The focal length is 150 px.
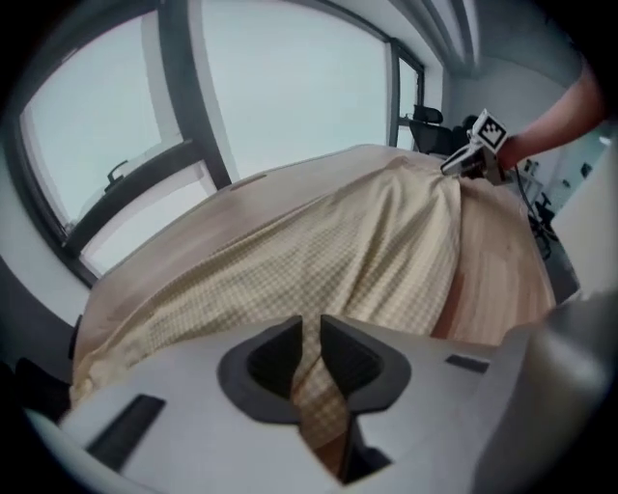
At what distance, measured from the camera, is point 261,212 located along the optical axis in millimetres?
258

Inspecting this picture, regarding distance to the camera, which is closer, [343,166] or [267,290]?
[267,290]

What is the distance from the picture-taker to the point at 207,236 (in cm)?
23.1

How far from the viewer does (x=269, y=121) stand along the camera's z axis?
0.624 m

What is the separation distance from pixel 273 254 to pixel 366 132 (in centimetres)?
149.2

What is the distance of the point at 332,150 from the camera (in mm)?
982

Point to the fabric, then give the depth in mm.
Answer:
[367, 241], 168 mm

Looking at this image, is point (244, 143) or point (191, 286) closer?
point (191, 286)

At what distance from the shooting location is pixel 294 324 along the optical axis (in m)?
0.096

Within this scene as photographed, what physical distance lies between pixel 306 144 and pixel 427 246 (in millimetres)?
963

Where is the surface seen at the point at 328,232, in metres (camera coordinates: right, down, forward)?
(0.025, -0.017, 0.188)

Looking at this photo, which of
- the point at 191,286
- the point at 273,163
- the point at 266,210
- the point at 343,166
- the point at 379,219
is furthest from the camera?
the point at 273,163

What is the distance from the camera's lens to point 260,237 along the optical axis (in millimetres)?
190

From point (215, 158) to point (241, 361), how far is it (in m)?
0.722

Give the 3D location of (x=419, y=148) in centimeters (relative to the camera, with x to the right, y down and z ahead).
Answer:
(97.5, -86.6, 96.3)

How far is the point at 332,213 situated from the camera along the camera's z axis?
219 mm

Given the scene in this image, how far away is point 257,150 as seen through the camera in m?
0.680

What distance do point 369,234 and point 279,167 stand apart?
1.422ft
